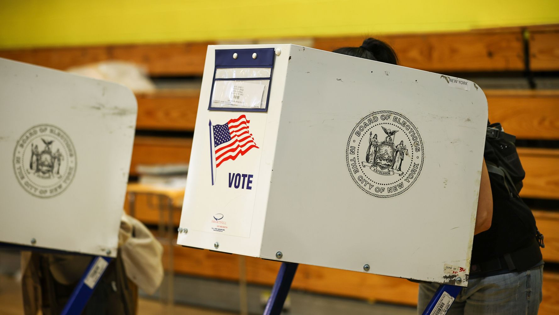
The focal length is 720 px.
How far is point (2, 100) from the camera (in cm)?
201.2
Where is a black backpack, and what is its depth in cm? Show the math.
Position in the image: (506, 163)
Opposite edges: (488, 121), (540, 246)
Apparent span = sqrt((540 - 488)^2 + (246 - 121)^2) = 135 px
Actual span: about 35.0 cm
Distance = focal length * actual span / apparent span = 720 * 35.0 / 135 = 186.7 cm
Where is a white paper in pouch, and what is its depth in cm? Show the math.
Position in the image: (238, 94)
Opposite edges: (213, 91), (261, 96)
Apparent span = sqrt((261 - 213)^2 + (96 - 91)^2) = 48 px
Actual span: about 11.5 cm
Distance = focal length * actual span / apparent span = 720 * 11.5 / 48 = 172.5 cm
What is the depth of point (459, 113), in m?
1.736
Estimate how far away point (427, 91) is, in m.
1.722
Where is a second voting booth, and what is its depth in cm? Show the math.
Position in the image: (336, 163)
Opposite edges: (195, 136), (477, 190)
Apparent span = sqrt((477 - 195)^2 + (190 - 136)^2) = 287 px
Actual span: about 67.6 cm
Distance = focal length * actual span / apparent span = 720 * 67.6 / 287 = 169.6 cm
